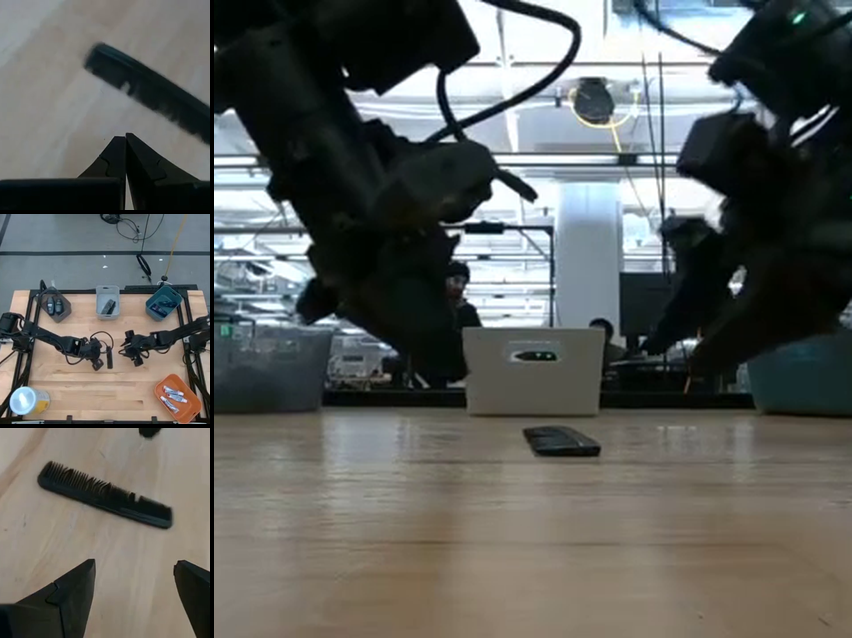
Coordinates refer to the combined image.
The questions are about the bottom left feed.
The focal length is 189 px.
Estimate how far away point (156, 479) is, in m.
0.203
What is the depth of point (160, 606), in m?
0.155
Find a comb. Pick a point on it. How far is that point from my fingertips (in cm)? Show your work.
Where the fingertips would meet: pixel (134, 566), depth ≈ 10.9 cm
Comb: pixel (105, 494), depth ≈ 17.8 cm
Ahead = object depth - fingertip depth = 17.8 - 10.9 = 6.9 cm
Right of the fingertips ≈ -2.1 cm
Down from the fingertips ≈ -5.6 cm
Straight-line distance = sqrt(ahead^2 + right^2 + down^2) = sqrt(6.9^2 + (-2.1)^2 + (-5.6)^2) = 9.1 cm
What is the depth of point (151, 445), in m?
0.221
